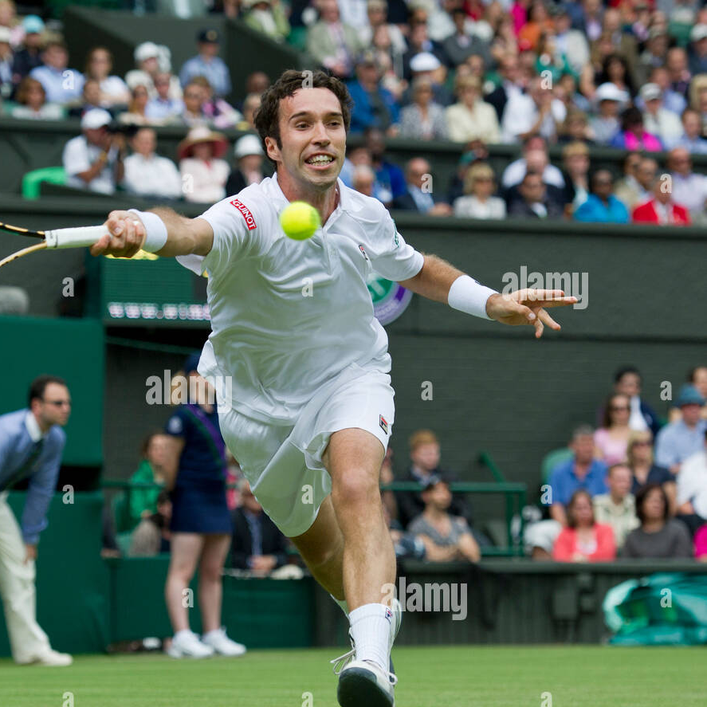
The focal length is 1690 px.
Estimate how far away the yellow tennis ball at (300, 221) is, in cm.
536.3
